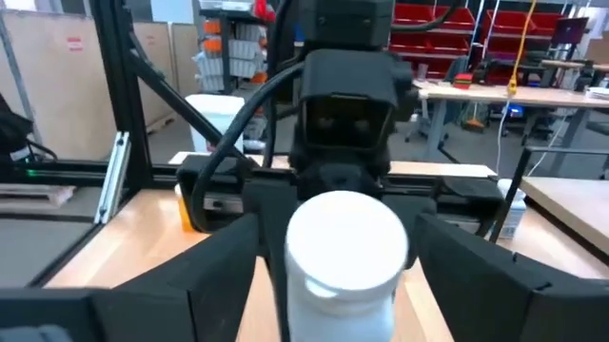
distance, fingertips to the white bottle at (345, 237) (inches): 0.7
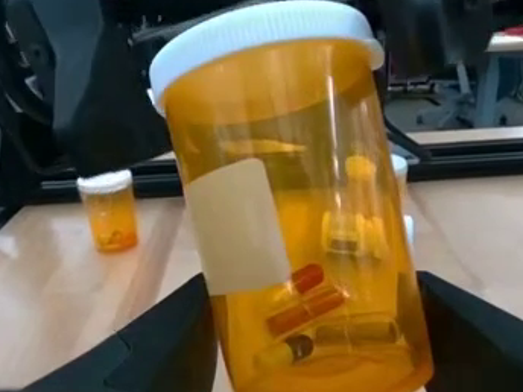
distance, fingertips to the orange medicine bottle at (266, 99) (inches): 1.8
